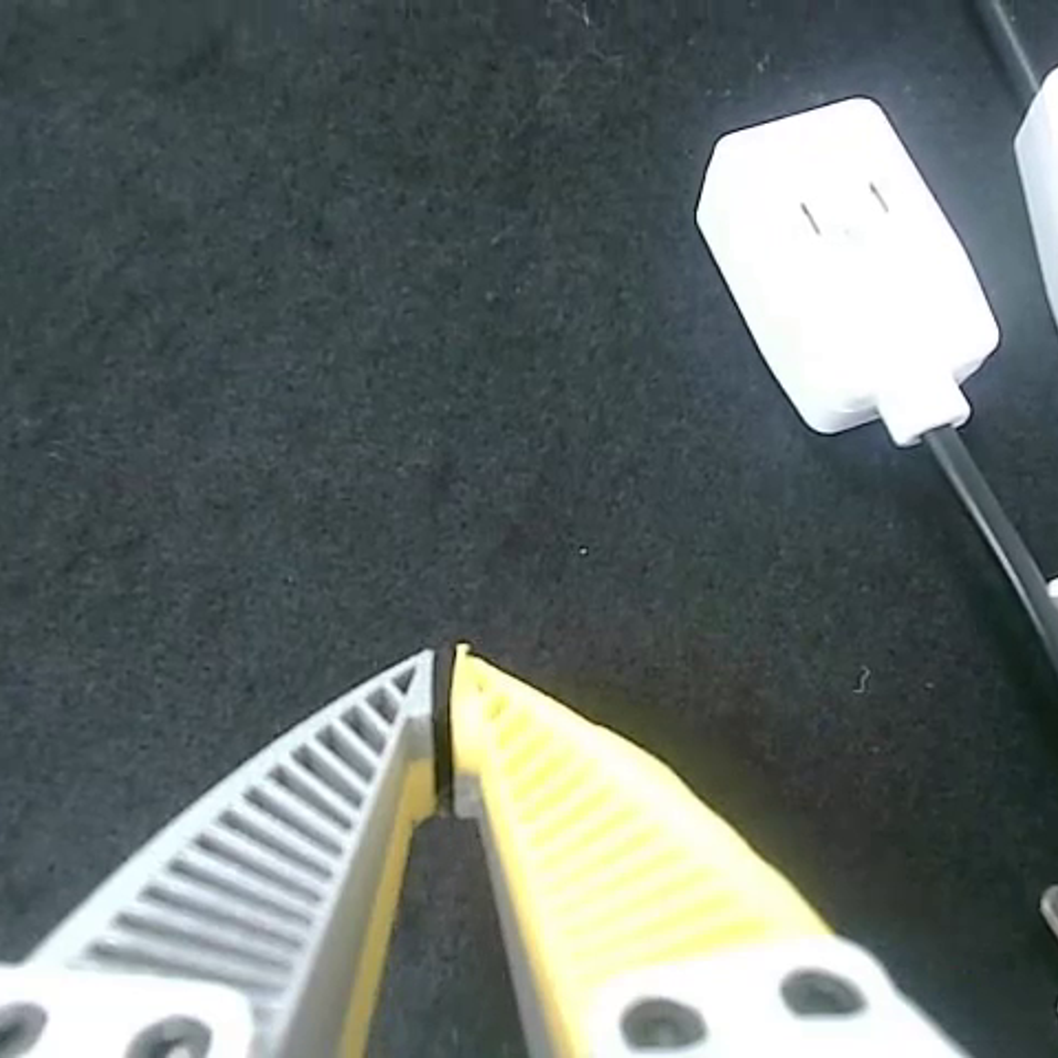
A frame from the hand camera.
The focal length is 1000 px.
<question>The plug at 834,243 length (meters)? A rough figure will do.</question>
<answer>Probably 0.06 meters.</answer>
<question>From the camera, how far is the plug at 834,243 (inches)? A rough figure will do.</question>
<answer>Estimated at 6 inches.</answer>
